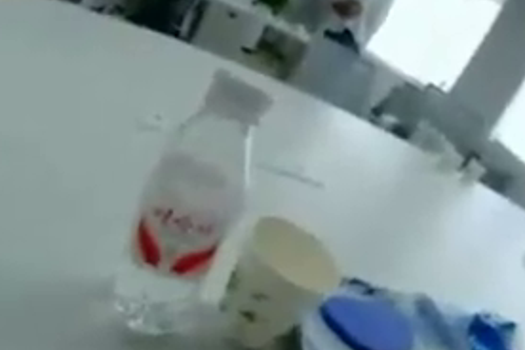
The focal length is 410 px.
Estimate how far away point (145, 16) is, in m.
2.482
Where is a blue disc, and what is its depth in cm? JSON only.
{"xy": [368, 324], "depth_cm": 36.5}
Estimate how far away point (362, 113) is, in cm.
227.5
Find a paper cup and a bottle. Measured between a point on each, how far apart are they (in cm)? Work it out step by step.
Paper cup: pixel (286, 271), depth ≈ 25.5 cm
Bottle: pixel (193, 198), depth ≈ 20.3 cm
Gap in the image plane ≈ 6.6 cm
Depth gap = 25.5 - 20.3 = 5.2 cm
Total distance = sqrt(gap in the image plane^2 + depth gap^2) = sqrt(6.6^2 + 5.2^2) = 8.4 cm
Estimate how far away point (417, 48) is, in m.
3.564
